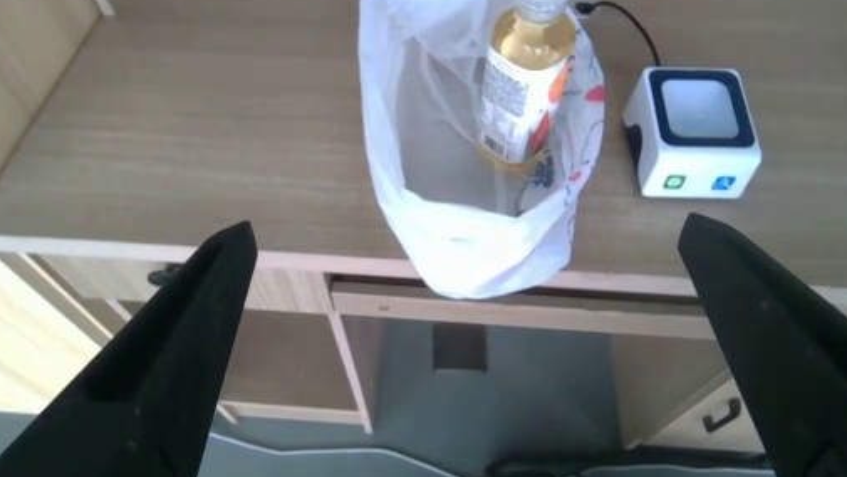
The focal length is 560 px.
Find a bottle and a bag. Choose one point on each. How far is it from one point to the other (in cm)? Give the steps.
Bottle: pixel (532, 46), depth: about 43.4 cm
Bag: pixel (483, 252), depth: about 41.7 cm
Gap in the image plane: about 16.6 cm
Depth gap = 43.4 - 41.7 = 1.7 cm
Distance = sqrt(gap in the image plane^2 + depth gap^2) = sqrt(16.6^2 + 1.7^2) = 16.7 cm
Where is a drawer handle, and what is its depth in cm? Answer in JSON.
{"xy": [713, 425], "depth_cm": 80.9}
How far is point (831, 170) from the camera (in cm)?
54.8
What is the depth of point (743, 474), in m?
1.077
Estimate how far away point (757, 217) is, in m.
0.517
